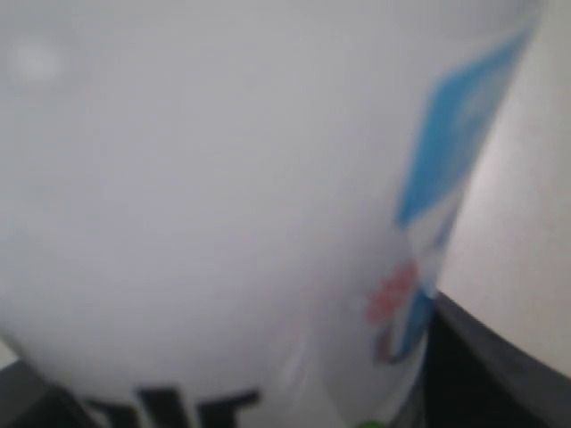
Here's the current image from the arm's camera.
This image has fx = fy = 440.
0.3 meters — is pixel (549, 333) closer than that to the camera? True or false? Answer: True
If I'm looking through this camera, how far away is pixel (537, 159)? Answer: 0.262 meters
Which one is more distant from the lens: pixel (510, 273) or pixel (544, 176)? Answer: Pixel (544, 176)
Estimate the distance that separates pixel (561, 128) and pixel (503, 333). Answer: 0.171 meters
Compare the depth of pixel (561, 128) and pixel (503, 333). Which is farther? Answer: Pixel (561, 128)
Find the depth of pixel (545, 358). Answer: 0.168 meters
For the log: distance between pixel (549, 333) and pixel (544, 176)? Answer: 0.107 meters
